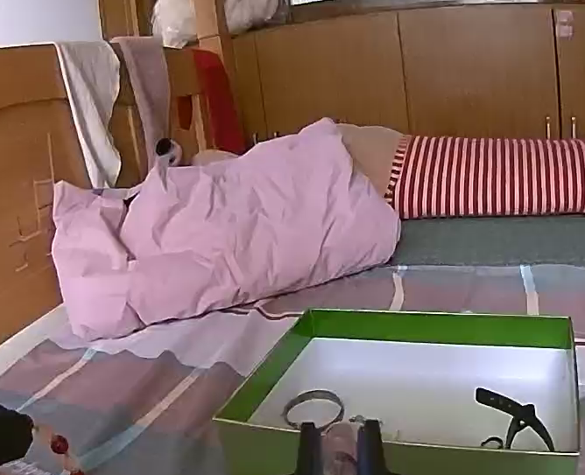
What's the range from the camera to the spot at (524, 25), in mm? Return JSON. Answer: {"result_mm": 1148}
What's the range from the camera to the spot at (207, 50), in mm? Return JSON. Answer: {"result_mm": 1353}
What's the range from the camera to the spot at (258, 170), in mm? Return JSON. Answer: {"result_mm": 906}
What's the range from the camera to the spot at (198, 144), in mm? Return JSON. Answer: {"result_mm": 1331}
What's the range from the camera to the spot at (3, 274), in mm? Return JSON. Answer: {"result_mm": 735}
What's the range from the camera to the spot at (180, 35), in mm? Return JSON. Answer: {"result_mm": 1392}
